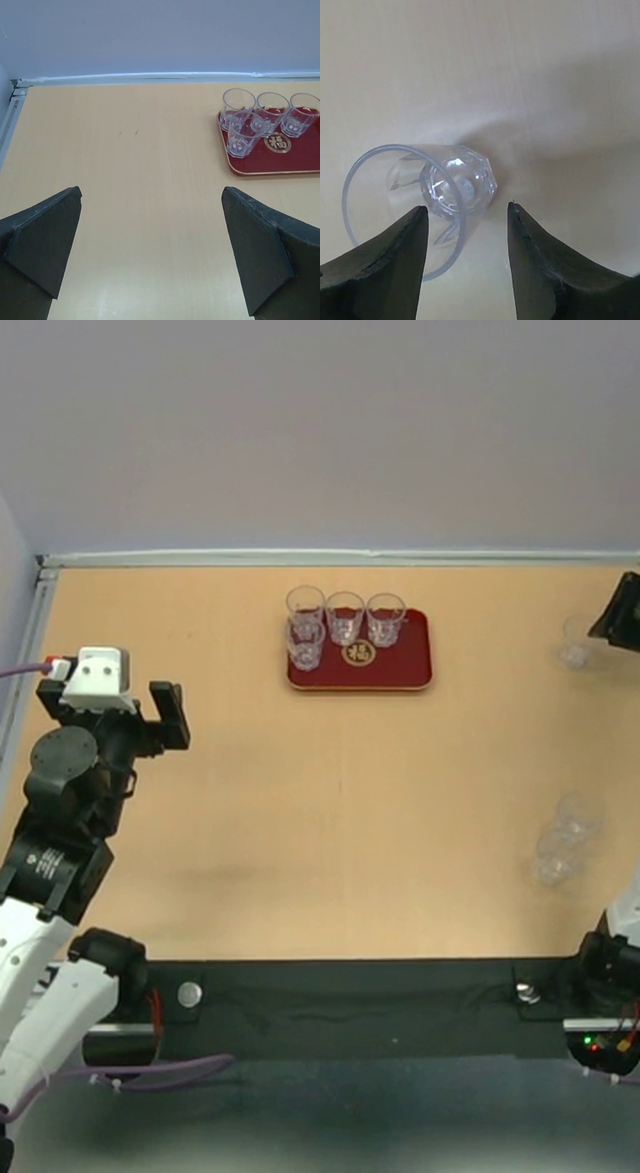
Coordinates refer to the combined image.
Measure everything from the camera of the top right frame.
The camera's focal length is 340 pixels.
[INFO] sensor-to-point <430, 199> distance: 21.8 centimeters
[INFO] point <624, 207> z-depth: 18.3 centimeters
[INFO] point <421, 101> vs point <365, 255> farther: point <421, 101>
[INFO] line length point <430, 199> to point <365, 255>: 12.9 centimeters
